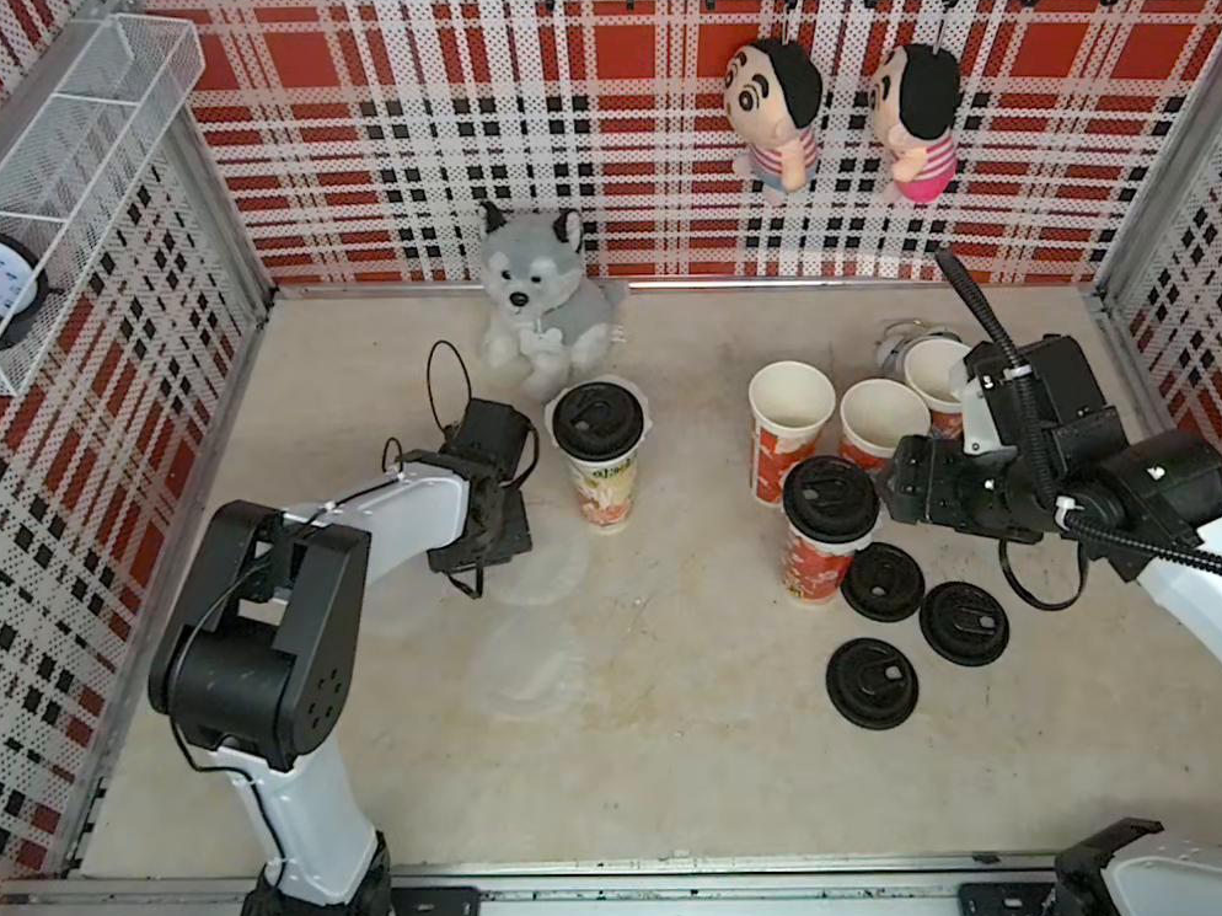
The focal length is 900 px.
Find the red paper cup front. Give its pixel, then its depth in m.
(813, 569), 0.868 m
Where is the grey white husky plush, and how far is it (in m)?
(548, 315), 1.044 m
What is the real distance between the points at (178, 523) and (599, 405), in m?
0.56
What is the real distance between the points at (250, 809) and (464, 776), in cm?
29.8
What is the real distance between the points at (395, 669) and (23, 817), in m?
0.34
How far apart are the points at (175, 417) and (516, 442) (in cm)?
50.2
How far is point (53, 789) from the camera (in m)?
0.85
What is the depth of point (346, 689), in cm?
52.5
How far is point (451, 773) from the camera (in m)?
0.84
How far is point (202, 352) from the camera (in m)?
1.14
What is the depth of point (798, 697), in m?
0.88
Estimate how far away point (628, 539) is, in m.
0.99
